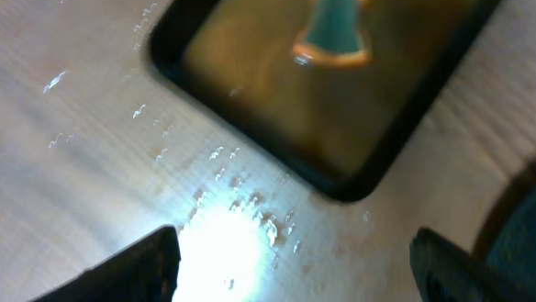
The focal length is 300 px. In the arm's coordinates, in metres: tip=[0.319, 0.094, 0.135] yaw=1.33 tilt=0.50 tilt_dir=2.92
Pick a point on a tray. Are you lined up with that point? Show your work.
Tray: pixel (330, 117)
Going straight down, the gripper lands at: (295, 188)
Gap right in the image ~ 0.028 m
Gap up in the image ~ 0.056 m
Image right, in the arm's axes = (cos(yaw), sin(yaw)) = (cos(1.33), sin(1.33)) = (0.238, 0.971)
Image up, in the arm's axes = (-sin(yaw), cos(yaw)) = (-0.971, 0.238)
Move = gap right * image right + gap up * image up = 0.028 * (0.238, 0.971) + 0.056 * (-0.971, 0.238) = (-0.048, 0.041) m
Target = tip + move = (0.319, 0.094) + (-0.048, 0.041) = (0.271, 0.135) m
Length of the move = sqrt((-0.048)**2 + 0.041**2) = 0.063 m
Lined up (within 0.02 m)? 0.063 >= 0.02, so no
